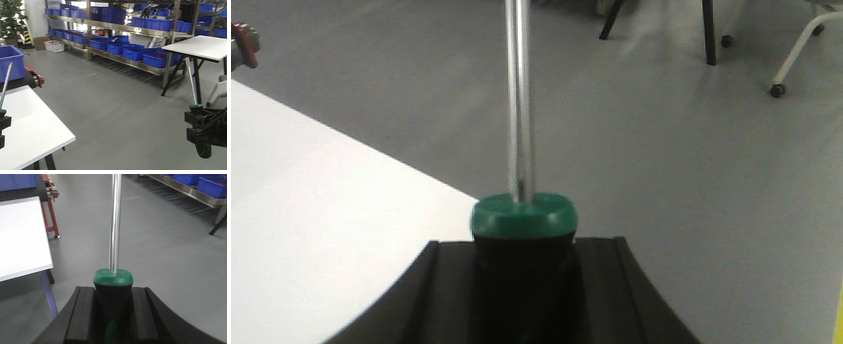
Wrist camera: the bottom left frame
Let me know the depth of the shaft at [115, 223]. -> 11.2 centimetres from the camera.
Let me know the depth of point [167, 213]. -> 248.6 centimetres from the camera.
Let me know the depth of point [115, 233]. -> 11.3 centimetres from the camera.
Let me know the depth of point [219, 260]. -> 173.0 centimetres from the camera.
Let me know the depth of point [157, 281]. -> 152.8 centimetres from the camera.
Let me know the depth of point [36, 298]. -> 138.2 centimetres from the camera.
